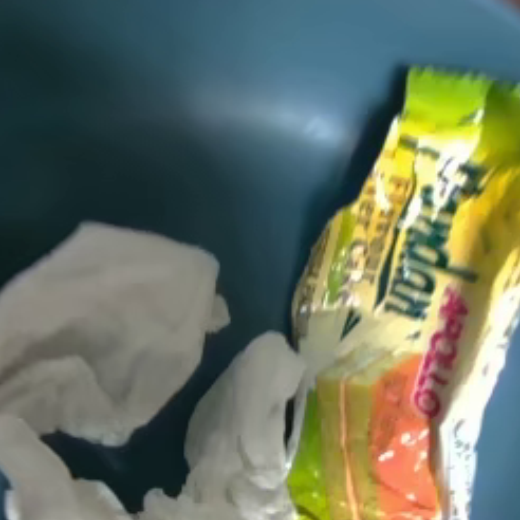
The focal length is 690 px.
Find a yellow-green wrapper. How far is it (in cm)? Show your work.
Location: (428, 252)
Edges: (294, 311), (502, 359)
Size in the image = sqrt((502 - 294)**2 + (359 - 311)**2) = 213 px
True size ~ 5.3 cm
Distance from the camera = focal length * true size / size in the image = 690 * 5.3 / 213 = 17.2 cm
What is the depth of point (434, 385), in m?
0.174
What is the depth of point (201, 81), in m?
0.163
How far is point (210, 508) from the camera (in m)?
0.145
